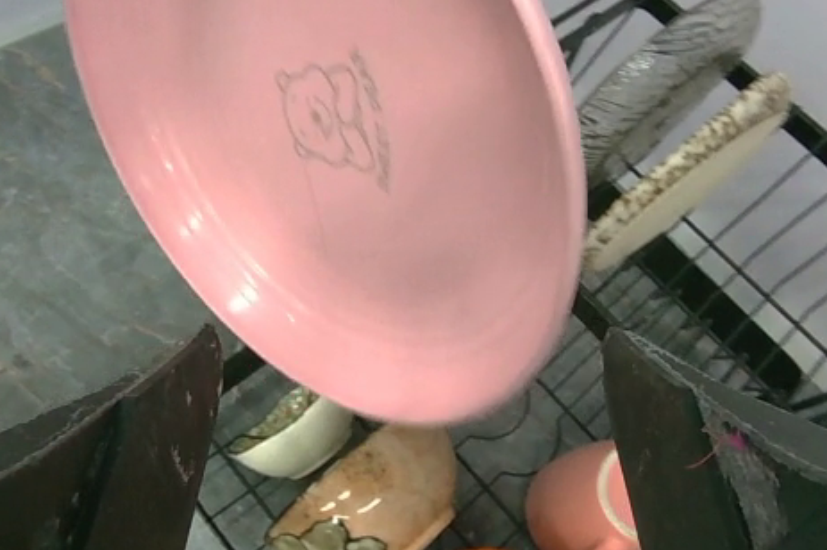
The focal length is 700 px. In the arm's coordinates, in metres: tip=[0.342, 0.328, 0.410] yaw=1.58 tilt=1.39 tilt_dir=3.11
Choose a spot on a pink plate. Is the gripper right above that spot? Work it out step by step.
Pink plate: pixel (334, 106)
Spot straight below the gripper: (329, 534)
Error right in the image ≈ -0.019 m
Error up in the image ≈ 0.087 m
Image right, in the arm's axes = (cos(yaw), sin(yaw)) = (cos(1.58), sin(1.58)) = (-0.009, 1.000)
Image up, in the arm's axes = (-sin(yaw), cos(yaw)) = (-1.000, -0.009)
Move = error right * image right + error up * image up = -0.019 * (-0.009, 1.000) + 0.087 * (-1.000, -0.009) = (-0.087, -0.020) m
New position = tip + move = (0.342, 0.328) + (-0.087, -0.020) = (0.255, 0.308) m
Distance to move = sqrt((-0.087)^2 + (-0.020)^2) = 0.089 m
Lined up (within 0.02 m)? 0.089 >= 0.02, so no
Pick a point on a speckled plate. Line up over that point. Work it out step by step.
Speckled plate: pixel (731, 138)
Spot straight below the gripper: (329, 534)
Error right in the image ≈ 0.158 m
Error up in the image ≈ 0.142 m
Image right, in the arm's axes = (cos(yaw), sin(yaw)) = (cos(1.58), sin(1.58)) = (-0.009, 1.000)
Image up, in the arm's axes = (-sin(yaw), cos(yaw)) = (-1.000, -0.009)
Move = error right * image right + error up * image up = 0.158 * (-0.009, 1.000) + 0.142 * (-1.000, -0.009) = (-0.143, 0.157) m
New position = tip + move = (0.342, 0.328) + (-0.143, 0.157) = (0.199, 0.485) m
Distance to move = sqrt((-0.143)^2 + 0.157^2) = 0.212 m
Lined up before moving (within 0.02 m)? 0.212 >= 0.02, so no
